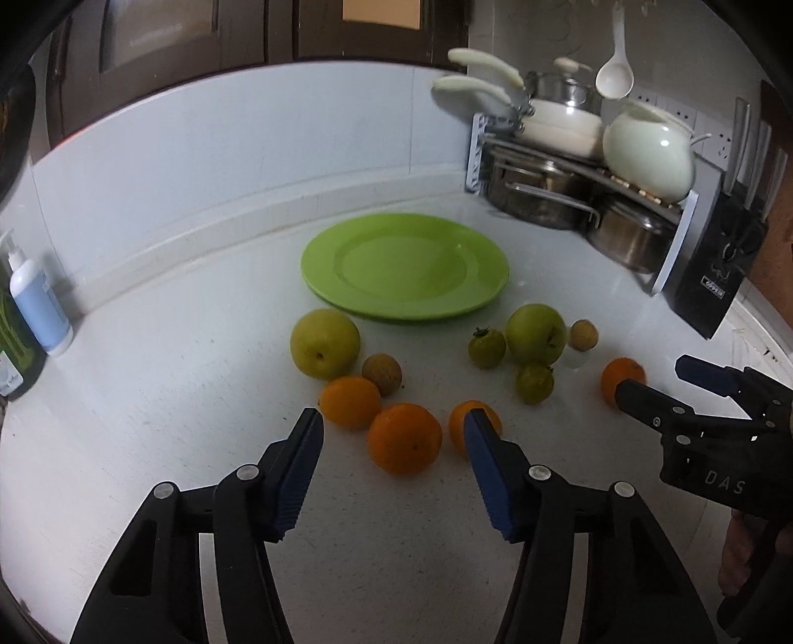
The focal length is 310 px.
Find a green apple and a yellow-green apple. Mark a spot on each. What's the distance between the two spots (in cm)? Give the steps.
Green apple: at (536, 333), depth ~ 20.1 cm
Yellow-green apple: at (325, 343), depth ~ 19.2 cm
Difference in the image plane ~ 14.5 cm
Depth difference = 20.1 - 19.2 = 0.9 cm
Distance = sqrt(difference in the image plane**2 + depth difference**2) = sqrt(14.5**2 + 0.9**2) = 14.5 cm
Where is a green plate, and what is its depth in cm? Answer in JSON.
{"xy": [404, 265], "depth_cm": 32.4}
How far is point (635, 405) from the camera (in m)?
0.121
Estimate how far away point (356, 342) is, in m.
0.206
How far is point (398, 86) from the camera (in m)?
0.359
